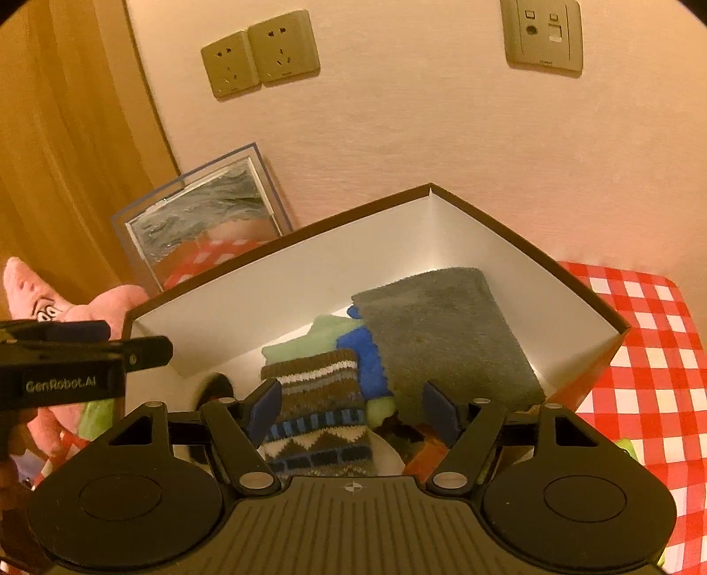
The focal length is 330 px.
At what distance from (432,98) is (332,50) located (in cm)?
12.8

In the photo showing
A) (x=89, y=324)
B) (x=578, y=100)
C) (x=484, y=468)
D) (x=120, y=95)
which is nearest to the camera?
(x=484, y=468)

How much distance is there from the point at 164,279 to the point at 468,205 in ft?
1.222

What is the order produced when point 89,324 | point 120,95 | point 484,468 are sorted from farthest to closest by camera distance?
point 120,95, point 89,324, point 484,468

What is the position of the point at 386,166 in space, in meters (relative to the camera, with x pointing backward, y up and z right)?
(-0.385, 0.173, 0.042)

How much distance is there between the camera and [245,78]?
340 mm

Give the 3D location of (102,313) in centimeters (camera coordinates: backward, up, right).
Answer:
(-28.8, -0.8, -27.4)

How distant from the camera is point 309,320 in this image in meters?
0.370

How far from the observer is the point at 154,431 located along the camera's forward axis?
67mm

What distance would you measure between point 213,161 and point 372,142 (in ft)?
0.676

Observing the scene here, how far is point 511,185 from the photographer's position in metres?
0.341

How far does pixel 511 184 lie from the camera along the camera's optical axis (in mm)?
340

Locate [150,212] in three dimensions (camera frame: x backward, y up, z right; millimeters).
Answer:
(-351, 119, -256)

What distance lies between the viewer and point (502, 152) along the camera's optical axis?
1.043 ft

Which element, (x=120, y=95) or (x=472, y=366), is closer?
(x=472, y=366)

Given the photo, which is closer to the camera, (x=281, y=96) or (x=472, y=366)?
(x=472, y=366)

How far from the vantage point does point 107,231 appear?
0.381 metres

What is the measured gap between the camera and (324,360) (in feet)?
0.906

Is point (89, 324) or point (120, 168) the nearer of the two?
point (89, 324)

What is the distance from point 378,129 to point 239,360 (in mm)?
313

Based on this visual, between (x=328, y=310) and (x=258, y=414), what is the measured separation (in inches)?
10.49

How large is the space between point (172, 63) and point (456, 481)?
571mm

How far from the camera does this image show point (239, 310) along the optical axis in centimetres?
32.2
